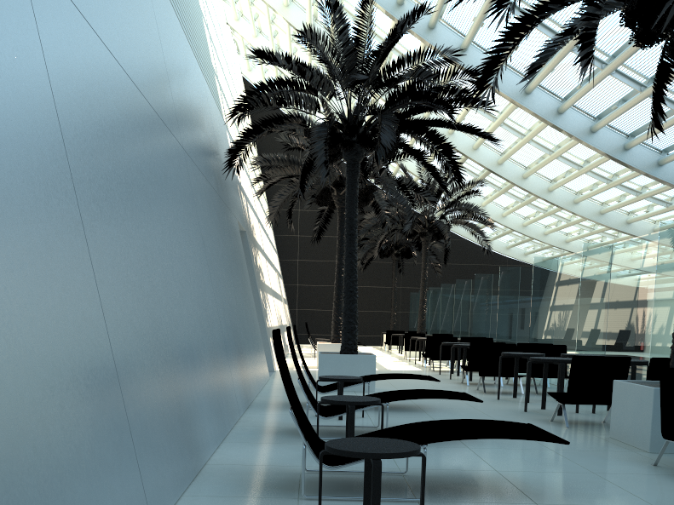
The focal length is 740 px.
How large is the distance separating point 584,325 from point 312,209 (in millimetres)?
26287

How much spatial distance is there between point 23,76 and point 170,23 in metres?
7.54

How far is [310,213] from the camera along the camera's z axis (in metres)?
38.4

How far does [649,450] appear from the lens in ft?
23.5

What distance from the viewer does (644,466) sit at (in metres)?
6.46

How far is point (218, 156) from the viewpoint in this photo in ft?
46.4

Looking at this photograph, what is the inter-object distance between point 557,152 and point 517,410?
13336 mm

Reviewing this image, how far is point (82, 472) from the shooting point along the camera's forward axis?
121 inches

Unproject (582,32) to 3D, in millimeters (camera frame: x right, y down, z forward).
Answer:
(2203, -1923, 7333)

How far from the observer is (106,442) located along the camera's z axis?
139 inches

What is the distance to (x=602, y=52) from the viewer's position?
17.1 metres

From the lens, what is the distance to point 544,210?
29118 mm

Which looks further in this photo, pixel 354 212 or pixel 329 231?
pixel 329 231

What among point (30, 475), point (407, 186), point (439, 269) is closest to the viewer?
point (30, 475)

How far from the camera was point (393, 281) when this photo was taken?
3510cm

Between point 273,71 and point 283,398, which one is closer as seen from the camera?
point 283,398

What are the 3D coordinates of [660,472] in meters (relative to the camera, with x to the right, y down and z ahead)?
(2.78, 1.86, 6.20)

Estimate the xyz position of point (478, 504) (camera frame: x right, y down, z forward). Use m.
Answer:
(0.97, 1.69, 4.85)

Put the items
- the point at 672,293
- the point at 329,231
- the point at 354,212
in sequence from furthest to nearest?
1. the point at 329,231
2. the point at 354,212
3. the point at 672,293

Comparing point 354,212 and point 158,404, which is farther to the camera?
point 354,212

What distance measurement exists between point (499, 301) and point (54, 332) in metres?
16.4

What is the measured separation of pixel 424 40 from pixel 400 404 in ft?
38.7

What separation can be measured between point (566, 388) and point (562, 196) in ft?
41.3
